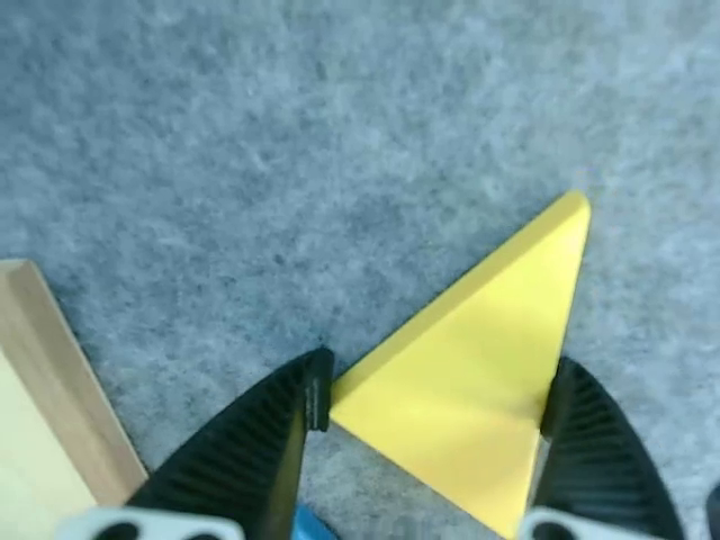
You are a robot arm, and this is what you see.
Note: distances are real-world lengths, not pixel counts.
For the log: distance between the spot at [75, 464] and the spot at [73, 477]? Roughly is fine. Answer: 15 millimetres.
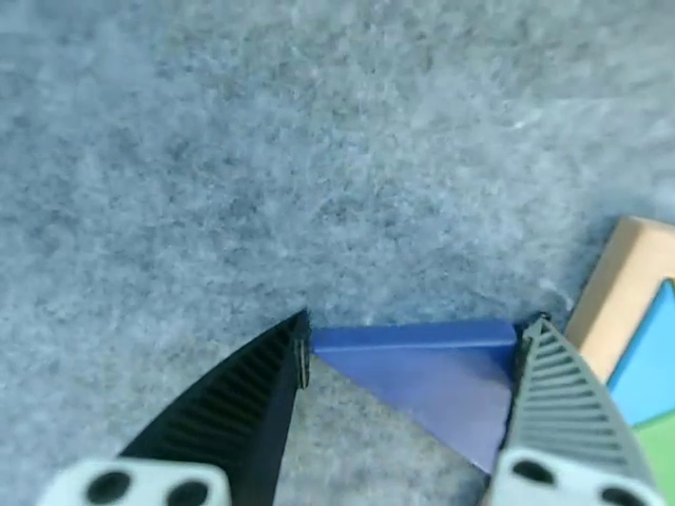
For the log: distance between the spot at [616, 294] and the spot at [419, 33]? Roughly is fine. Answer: 68 millimetres.
